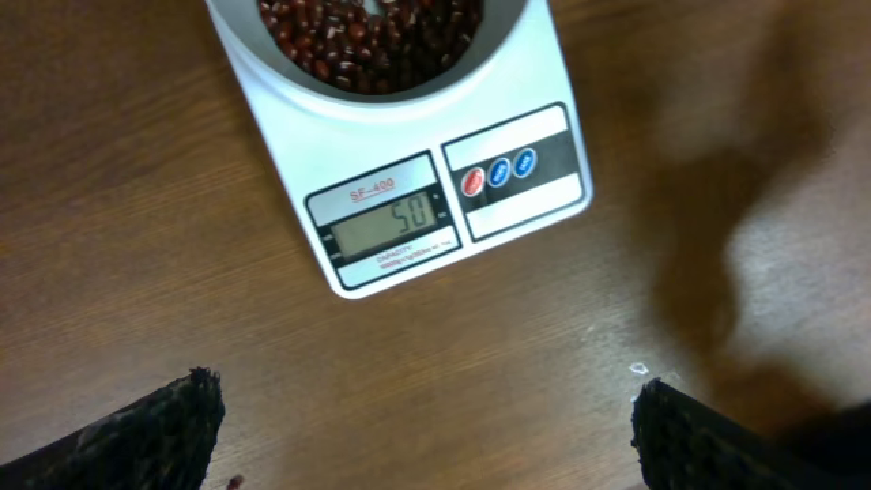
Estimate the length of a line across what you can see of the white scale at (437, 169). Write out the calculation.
Physical size ≈ 15.2 cm
Opposite edges: (271, 154), (557, 43)
Apparent size = √((557 - 271)² + (154 - 43)²) = 307 px
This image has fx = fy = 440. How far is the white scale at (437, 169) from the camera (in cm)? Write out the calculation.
Distance = focal length × physical size / apparent size = 440 × 15.2 / 307 = 21.8 cm
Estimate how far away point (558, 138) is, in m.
0.232
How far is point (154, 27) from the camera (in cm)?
21.8
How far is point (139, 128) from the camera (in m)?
0.225
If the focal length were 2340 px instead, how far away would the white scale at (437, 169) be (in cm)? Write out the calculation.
Distance = focal length × physical size / apparent size = 2340 × 15.2 / 307 = 115.9 cm
